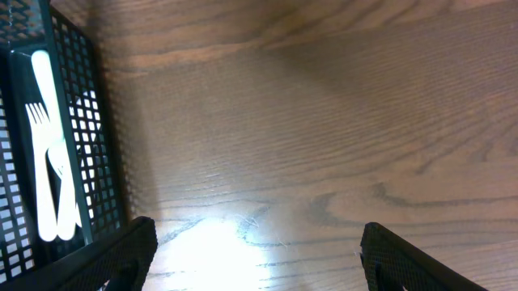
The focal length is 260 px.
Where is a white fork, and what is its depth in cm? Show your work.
Pixel: (36, 114)
Opposite edges: (37, 103), (51, 240)
Apparent size = √((51 - 37)² + (240 - 103)²) = 138 px
Actual size ≈ 15.8 cm
Depth = focal length × actual size / apparent size = 260 × 15.8 / 138 = 29.8 cm
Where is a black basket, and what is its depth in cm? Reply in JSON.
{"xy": [36, 29], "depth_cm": 29.0}
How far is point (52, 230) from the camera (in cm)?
29.9
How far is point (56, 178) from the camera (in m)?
0.300
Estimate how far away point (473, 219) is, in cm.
30.4
